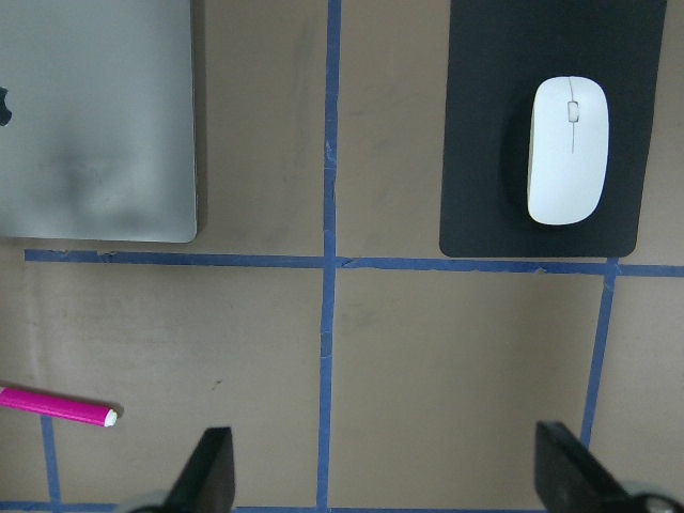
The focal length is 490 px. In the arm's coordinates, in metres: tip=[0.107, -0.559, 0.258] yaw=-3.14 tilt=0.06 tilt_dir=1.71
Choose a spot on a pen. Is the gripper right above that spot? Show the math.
Pen: at (19, 400)
Going straight down, the gripper lands at: (357, 281)
Gap right in the image ~ -0.291 m
Gap up in the image ~ -0.100 m
Image right, in the arm's axes = (cos(yaw), sin(yaw)) = (cos(-3.14), sin(-3.14)) = (-1.000, -0.002)
Image up, in the arm's axes = (-sin(yaw), cos(yaw)) = (0.002, -1.000)
Move = gap right * image right + gap up * image up = -0.291 * (-1.000, -0.002) + (-0.100) * (0.002, -1.000) = (0.291, 0.101) m
Target = tip + move = (0.107, -0.559) + (0.291, 0.101) = (0.398, -0.458) m
Distance to move = sqrt(0.291**2 + 0.101**2) = 0.308 m
Lined up (within 0.02 m)? 0.308 >= 0.02, so no
